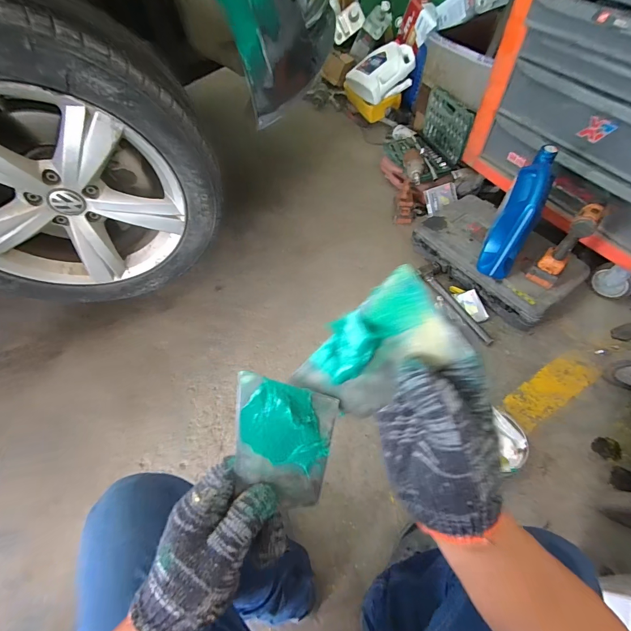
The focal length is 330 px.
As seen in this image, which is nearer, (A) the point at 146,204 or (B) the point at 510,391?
(A) the point at 146,204

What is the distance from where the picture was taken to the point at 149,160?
26.95 inches

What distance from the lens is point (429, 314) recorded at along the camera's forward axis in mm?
182

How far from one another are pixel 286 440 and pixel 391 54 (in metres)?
1.764

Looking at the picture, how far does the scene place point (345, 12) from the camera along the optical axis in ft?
5.146

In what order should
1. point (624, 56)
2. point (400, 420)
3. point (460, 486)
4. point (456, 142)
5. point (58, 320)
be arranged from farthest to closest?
point (456, 142) → point (58, 320) → point (624, 56) → point (400, 420) → point (460, 486)

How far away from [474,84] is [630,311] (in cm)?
93.1

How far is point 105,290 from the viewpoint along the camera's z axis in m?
0.868

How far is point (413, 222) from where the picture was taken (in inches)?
50.91

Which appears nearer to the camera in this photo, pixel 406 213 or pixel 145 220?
pixel 145 220

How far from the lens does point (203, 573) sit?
0.221m

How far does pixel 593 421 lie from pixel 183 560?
1.028 m

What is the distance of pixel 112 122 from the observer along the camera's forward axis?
593mm

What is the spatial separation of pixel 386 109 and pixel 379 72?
14.9 cm

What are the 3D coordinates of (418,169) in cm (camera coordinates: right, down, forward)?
(33.9, -47.6, 107.2)

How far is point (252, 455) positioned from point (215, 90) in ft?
4.292

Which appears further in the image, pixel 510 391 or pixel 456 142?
pixel 456 142

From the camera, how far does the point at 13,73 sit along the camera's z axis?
49.6cm

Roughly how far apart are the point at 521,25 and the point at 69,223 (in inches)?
46.38

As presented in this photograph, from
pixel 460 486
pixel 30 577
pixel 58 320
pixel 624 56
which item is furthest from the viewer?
pixel 58 320

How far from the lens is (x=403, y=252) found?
1.193 metres

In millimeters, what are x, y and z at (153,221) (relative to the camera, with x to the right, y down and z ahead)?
(-377, -218, 787)

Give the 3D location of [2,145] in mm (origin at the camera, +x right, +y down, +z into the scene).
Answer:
(-531, -287, 586)
